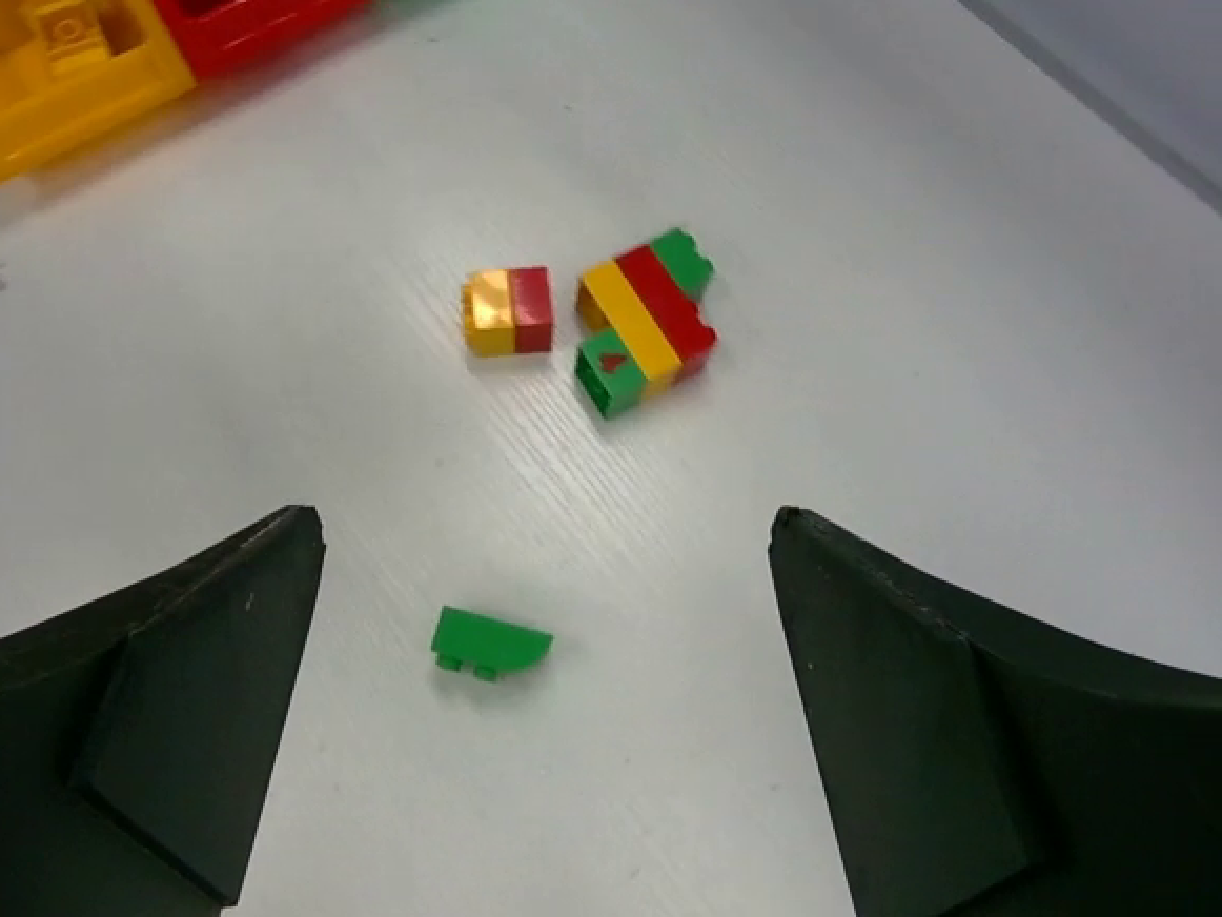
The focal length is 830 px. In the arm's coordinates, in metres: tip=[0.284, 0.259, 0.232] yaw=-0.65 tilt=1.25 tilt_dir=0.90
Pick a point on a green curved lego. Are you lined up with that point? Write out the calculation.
Green curved lego: at (491, 644)
Where the gripper would land, going straight down: (521, 650)
Offset right in the image ≈ -0.013 m
Offset up in the image ≈ 0.002 m
Image right, in the arm's axes = (cos(yaw), sin(yaw)) = (cos(-0.65), sin(-0.65)) = (0.796, -0.605)
Image up, in the arm's axes = (-sin(yaw), cos(yaw)) = (0.605, 0.796)
Move = offset right * image right + offset up * image up = -0.013 * (0.796, -0.605) + 0.002 * (0.605, 0.796) = (-0.009, 0.009) m
Goal = tip + move = (0.284, 0.259) + (-0.009, 0.009) = (0.275, 0.268) m
Length of the move = sqrt((-0.009)^2 + 0.009^2) = 0.013 m
Lined up (within 0.02 m)? 0.013 < 0.02, so yes
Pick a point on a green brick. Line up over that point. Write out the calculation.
Green brick: at (617, 381)
Where the gripper would land, going straight down: (521, 650)
Offset right in the image ≈ 0.042 m
Offset up in the image ≈ 0.118 m
Image right, in the arm's axes = (cos(yaw), sin(yaw)) = (cos(-0.65), sin(-0.65)) = (0.796, -0.605)
Image up, in the arm's axes = (-sin(yaw), cos(yaw)) = (0.605, 0.796)
Move = offset right * image right + offset up * image up = 0.042 * (0.796, -0.605) + 0.118 * (0.605, 0.796) = (0.105, 0.069) m
Goal = tip + move = (0.284, 0.259) + (0.105, 0.069) = (0.389, 0.328) m
Length of the move = sqrt(0.105^2 + 0.069^2) = 0.126 m
Lined up to begin with (within 0.02 m)? 0.126 >= 0.02, so no
